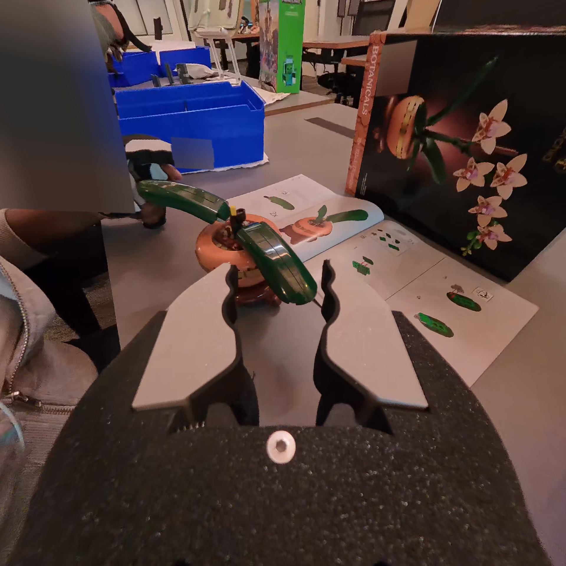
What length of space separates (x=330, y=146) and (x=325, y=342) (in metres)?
0.59

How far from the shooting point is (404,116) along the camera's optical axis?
27.7 centimetres

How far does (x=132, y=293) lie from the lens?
273 mm

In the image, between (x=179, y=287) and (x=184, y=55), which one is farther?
(x=184, y=55)

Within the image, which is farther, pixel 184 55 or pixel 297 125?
pixel 184 55

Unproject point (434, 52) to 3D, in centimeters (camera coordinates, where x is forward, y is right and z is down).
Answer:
(23.0, 14.7, -22.3)

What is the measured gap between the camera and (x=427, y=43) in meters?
0.23

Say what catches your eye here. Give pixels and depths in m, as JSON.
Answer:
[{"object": "open instruction booklet", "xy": [429, 291], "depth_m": 0.259}, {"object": "green box", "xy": [284, 46], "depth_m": 0.785}]

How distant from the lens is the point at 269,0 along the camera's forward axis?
757 mm

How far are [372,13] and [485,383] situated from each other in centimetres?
362.5

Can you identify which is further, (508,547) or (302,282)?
(302,282)

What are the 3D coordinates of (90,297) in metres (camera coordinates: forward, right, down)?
(1.214, -0.986, 0.075)

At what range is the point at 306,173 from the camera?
0.46 meters

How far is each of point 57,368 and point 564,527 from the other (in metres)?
0.43

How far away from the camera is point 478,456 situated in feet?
0.17

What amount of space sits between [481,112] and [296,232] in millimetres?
213

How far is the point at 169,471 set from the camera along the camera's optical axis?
46 millimetres

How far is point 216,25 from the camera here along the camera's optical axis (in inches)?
35.65
